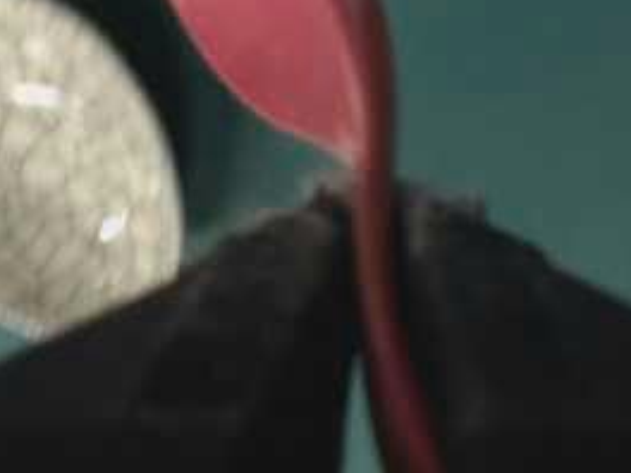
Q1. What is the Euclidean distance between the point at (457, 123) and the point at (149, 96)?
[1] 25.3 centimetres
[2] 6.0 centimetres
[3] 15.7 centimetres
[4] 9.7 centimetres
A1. 2

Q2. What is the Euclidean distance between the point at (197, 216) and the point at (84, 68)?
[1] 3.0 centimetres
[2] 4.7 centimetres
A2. 2

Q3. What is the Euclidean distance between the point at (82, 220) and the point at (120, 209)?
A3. 0.9 centimetres

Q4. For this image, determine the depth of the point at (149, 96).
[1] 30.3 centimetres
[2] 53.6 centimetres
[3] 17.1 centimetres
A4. 1

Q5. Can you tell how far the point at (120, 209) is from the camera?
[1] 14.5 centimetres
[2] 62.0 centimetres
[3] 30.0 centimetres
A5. 3

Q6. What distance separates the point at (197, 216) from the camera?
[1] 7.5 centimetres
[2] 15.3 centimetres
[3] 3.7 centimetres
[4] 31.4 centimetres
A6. 4

